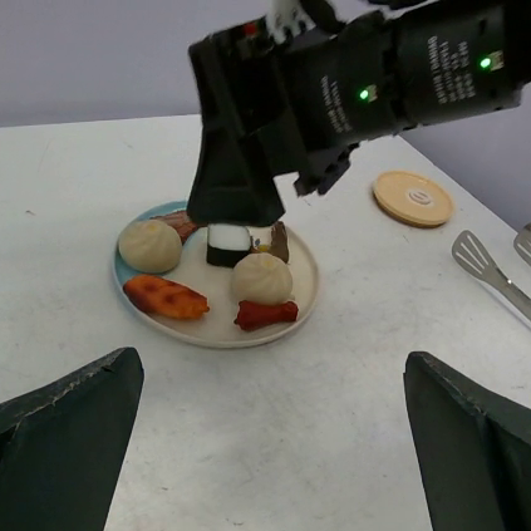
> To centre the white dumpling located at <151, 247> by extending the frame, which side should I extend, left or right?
left
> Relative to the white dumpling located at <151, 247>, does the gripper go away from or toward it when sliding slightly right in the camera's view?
away from
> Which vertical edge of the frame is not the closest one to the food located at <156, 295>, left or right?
right
